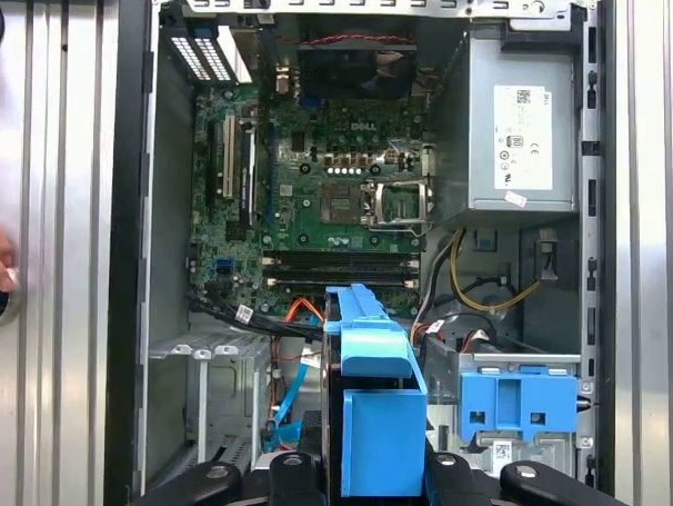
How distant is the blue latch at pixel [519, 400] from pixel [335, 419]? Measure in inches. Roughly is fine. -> About 9 in.
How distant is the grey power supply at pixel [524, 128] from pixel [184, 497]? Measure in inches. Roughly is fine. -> About 13 in.
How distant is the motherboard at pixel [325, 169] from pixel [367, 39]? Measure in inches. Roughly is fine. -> About 6 in.
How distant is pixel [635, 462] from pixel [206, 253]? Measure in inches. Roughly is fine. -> About 20 in.
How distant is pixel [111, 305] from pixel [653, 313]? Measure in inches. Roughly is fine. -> About 21 in.
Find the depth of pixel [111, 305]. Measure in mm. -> About 308 mm.
